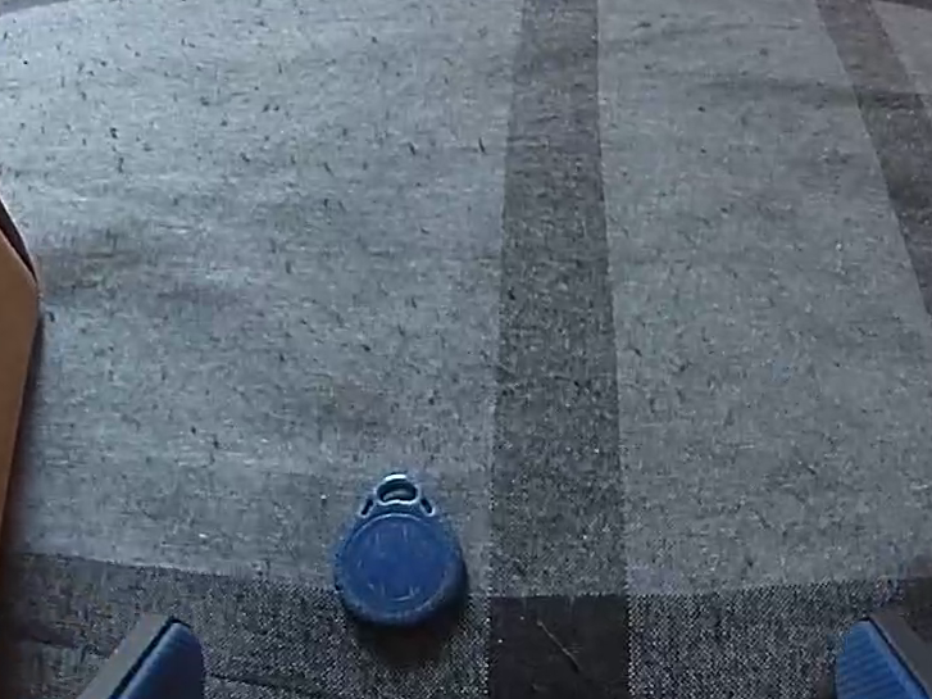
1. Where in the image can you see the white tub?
not in this picture
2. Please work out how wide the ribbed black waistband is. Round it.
no ribbed black waistband in view
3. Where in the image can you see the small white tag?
no small white tag in view
